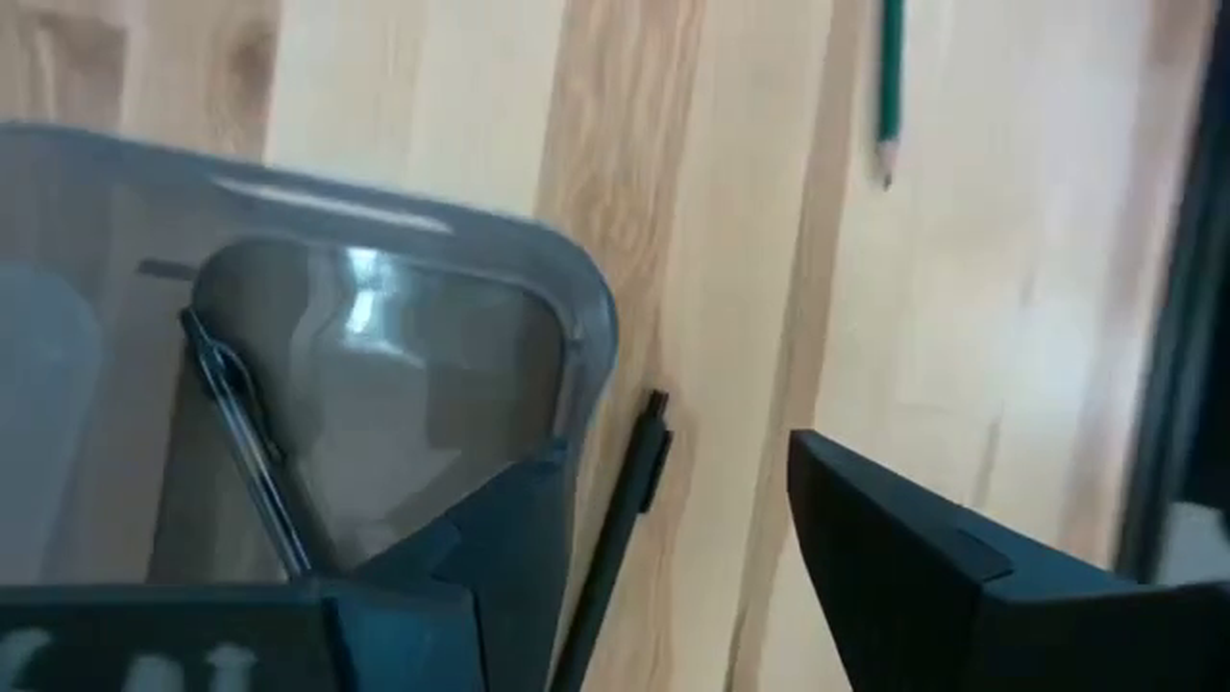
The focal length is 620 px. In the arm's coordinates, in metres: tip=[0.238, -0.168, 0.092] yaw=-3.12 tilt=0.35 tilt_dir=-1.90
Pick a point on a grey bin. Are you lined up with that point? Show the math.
Grey bin: pixel (412, 314)
Going straight down, the gripper lands at: (614, 402)
Error right in the picture ≈ -0.067 m
Error up in the picture ≈ 0.029 m
Picture right, in the arm's axes = (cos(yaw), sin(yaw)) = (cos(-3.12), sin(-3.12)) = (-1.000, -0.022)
Picture up, in the arm's axes = (-sin(yaw), cos(yaw)) = (0.022, -1.000)
Move = error right × picture right + error up × picture up = -0.067 × (-1.000, -0.022) + 0.029 × (0.022, -1.000) = (0.068, -0.028) m
Target = tip + move = (0.238, -0.168) + (0.068, -0.028) = (0.306, -0.196) m
Length of the move = √(0.068² + (-0.028)²) = 0.074 m
Lined up (within 0.02 m)? 0.074 ≥ 0.02, so no
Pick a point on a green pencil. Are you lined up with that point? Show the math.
Green pencil: pixel (890, 152)
Going straight down, the gripper lands at: (614, 402)
Error right in the picture ≈ 0.099 m
Error up in the picture ≈ 0.088 m
Picture right, in the arm's axes = (cos(yaw), sin(yaw)) = (cos(-3.12), sin(-3.12)) = (-1.000, -0.022)
Picture up, in the arm's axes = (-sin(yaw), cos(yaw)) = (0.022, -1.000)
Move = error right × picture right + error up × picture up = 0.099 × (-1.000, -0.022) + 0.088 × (0.022, -1.000) = (-0.097, -0.090) m
Target = tip + move = (0.238, -0.168) + (-0.097, -0.090) = (0.141, -0.258) m
Length of the move = √((-0.097)² + (-0.090)²) = 0.132 m
Lined up (within 0.02 m)? 0.132 ≥ 0.02, so no
